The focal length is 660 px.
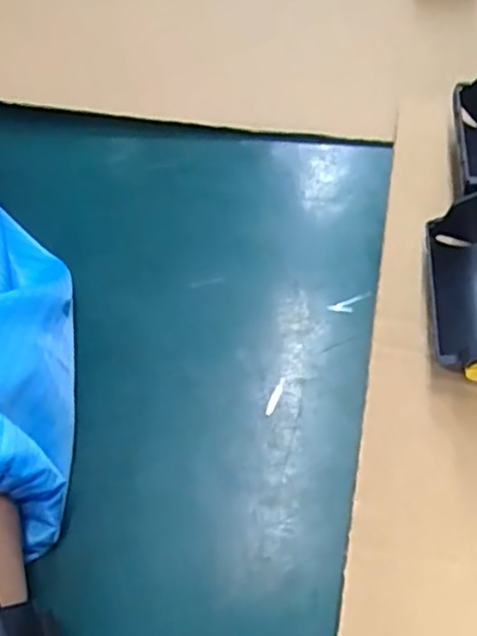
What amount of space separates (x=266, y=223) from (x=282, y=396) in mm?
99

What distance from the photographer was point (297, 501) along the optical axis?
0.988 feet

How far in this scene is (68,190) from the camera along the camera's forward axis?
1.324ft

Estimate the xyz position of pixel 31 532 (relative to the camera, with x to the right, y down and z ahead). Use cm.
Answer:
(-8.5, 8.8, 29.1)

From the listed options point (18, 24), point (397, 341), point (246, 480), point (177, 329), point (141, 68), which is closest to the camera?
point (397, 341)

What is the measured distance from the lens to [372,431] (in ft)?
0.832

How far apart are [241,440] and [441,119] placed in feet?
0.600

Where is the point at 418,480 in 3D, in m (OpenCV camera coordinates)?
(0.068, 0.060, 0.246)

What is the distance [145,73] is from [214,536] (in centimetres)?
38.6

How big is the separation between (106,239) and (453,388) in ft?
0.718

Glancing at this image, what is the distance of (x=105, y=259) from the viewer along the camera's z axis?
1.243ft

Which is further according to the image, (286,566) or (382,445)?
(286,566)

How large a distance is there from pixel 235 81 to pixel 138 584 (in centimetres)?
42.3

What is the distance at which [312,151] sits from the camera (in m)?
0.372

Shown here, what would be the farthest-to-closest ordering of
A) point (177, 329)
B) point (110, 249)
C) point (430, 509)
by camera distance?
point (110, 249)
point (177, 329)
point (430, 509)

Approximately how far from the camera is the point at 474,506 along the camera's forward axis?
0.242 m

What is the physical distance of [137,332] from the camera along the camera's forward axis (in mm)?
346

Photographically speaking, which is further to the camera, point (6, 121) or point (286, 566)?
point (6, 121)

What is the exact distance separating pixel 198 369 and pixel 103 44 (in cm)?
29.5

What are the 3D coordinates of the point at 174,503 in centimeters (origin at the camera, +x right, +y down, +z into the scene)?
(-2.8, 8.3, 30.8)

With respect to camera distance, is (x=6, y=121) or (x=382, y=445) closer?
(x=382, y=445)

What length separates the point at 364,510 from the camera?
0.802ft

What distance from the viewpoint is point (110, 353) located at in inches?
13.38
